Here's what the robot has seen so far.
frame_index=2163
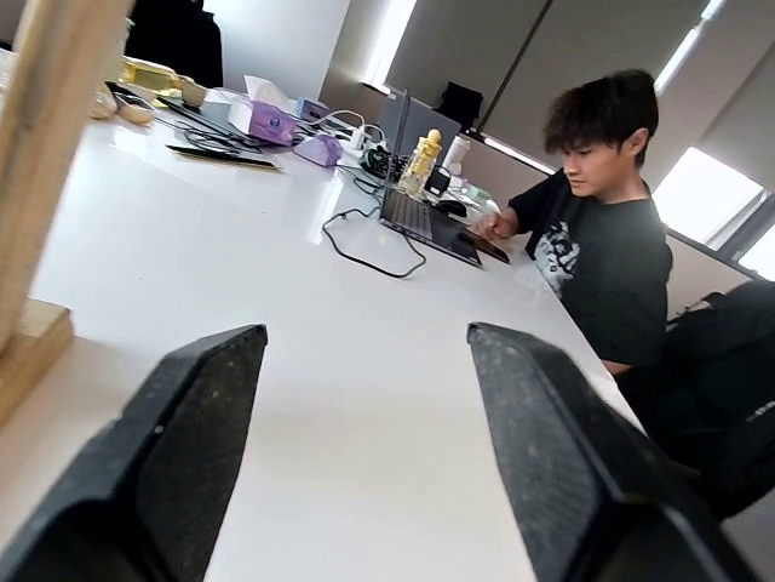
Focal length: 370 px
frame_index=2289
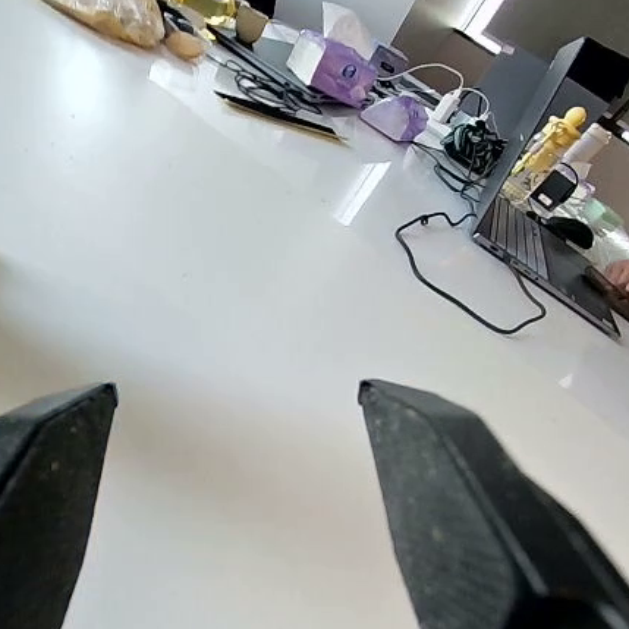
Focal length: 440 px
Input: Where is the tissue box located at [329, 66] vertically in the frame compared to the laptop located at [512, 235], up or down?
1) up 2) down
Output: 1
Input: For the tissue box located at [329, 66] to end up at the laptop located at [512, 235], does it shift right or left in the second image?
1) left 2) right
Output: 2
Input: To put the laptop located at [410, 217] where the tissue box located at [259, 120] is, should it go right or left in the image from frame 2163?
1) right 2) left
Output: 2
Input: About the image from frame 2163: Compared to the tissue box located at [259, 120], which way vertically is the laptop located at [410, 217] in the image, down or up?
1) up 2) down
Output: 2
